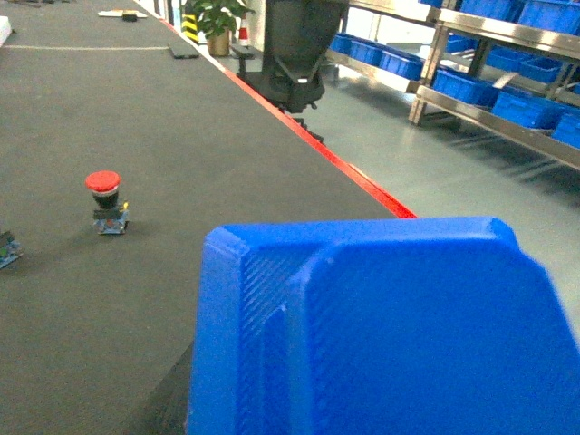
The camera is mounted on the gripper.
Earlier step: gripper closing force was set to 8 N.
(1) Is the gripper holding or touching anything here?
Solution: Can't tell; a blue object is very close to the camera
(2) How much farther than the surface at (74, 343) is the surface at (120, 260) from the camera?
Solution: 0.093 m.
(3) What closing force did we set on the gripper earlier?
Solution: The gripper closing force was set to 8 N.
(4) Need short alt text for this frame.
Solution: Red push button on dark surface, blue object up close
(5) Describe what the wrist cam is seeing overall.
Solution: A dark grey flat surface with a red edge runs away from the camera, with a red-topped push button lying on it. A big, blurry blue object fills the lower right foreground. Behind are a black chair, a potted plant and metal shelving with blue bins.
